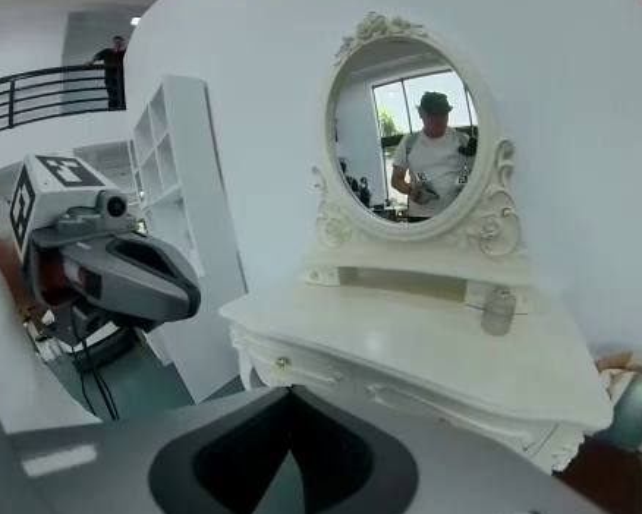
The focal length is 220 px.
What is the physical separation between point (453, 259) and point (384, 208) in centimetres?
28.1

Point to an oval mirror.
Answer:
[405,126]

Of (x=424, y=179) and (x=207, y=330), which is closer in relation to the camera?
(x=424, y=179)

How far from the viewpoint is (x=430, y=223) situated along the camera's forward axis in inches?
26.11

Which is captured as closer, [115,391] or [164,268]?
[164,268]

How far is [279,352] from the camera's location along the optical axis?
581 millimetres

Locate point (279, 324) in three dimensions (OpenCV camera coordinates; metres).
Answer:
(-0.118, 0.193, 0.606)

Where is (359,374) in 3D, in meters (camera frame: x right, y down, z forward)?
(0.093, 0.259, 0.454)

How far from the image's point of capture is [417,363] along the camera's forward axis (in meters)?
0.40

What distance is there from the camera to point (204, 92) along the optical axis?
3.677 feet

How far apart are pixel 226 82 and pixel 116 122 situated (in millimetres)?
2711

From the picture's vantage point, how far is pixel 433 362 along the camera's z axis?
0.39 metres

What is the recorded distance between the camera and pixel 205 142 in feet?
3.83

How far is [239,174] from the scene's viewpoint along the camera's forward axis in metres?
1.16

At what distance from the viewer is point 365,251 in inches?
31.73

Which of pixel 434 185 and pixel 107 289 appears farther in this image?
pixel 434 185

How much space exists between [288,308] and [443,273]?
47.7cm

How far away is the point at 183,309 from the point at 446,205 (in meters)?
0.73
